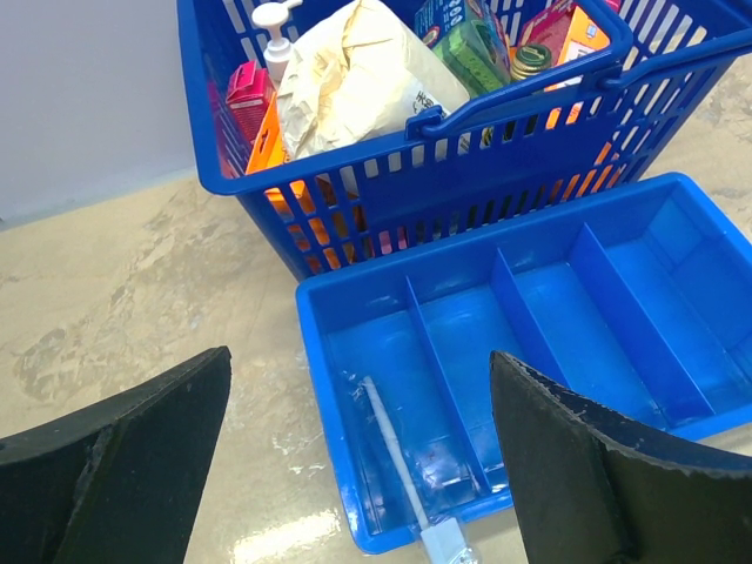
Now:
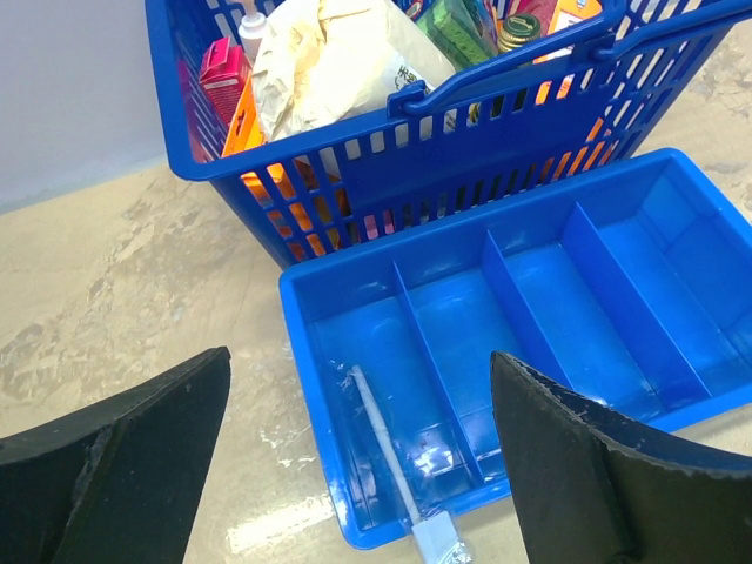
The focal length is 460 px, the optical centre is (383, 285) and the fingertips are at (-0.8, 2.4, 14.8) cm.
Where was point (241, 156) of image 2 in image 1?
[266, 173]
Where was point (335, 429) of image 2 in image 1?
[347, 436]
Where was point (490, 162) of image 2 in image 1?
[501, 183]
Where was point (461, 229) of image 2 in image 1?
[471, 246]
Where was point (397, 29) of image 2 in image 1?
[416, 58]
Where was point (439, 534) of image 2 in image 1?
[447, 539]
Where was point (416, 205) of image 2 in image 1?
[429, 222]
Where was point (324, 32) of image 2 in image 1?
[348, 59]
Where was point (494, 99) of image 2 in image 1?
[506, 124]
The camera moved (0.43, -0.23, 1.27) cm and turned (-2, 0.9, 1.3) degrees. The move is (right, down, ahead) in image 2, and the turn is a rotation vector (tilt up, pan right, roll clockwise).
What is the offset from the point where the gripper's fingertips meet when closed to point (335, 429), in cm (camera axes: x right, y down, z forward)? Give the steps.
In image 1: (347, 436)
Lens distortion: small, but there's too little parallax to triangulate reliably
Depth by eye ≈ 30.4 cm
Right of the camera = (x − centre x) × depth / focal length = (335 − 383) × 30.4 / 460 = -3.2 cm
Down from the camera = (y − centre y) × depth / focal length = (429 − 285) × 30.4 / 460 = 9.5 cm
Offset = (right, down, depth) − fingertips = (-3.2, 9.5, 30.4) − (-0.8, 2.4, 14.8) = (-2.4, 7.1, 15.6) cm
Between the fingers? no
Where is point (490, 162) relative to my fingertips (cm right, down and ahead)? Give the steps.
In image 1: (501, 183)
Lens distortion: small
Corrected for the turn = (501, 183) rotated by (2, -0.9, -1.3) degrees = (492, 164)
Shift in x = 492 − 490 = 2 px, too small to triangulate
Depth by eye ≈ 34.7 cm
Right of the camera = (x − centre x) × depth / focal length = (490 − 383) × 34.7 / 460 = 8.1 cm
Down from the camera = (y − centre y) × depth / focal length = (162 − 285) × 34.7 / 460 = -9.3 cm
Offset = (right, down, depth) − fingertips = (8.1, -9.3, 34.7) − (-0.8, 2.4, 14.8) = (8.9, -11.7, 19.9) cm
Between the fingers? no
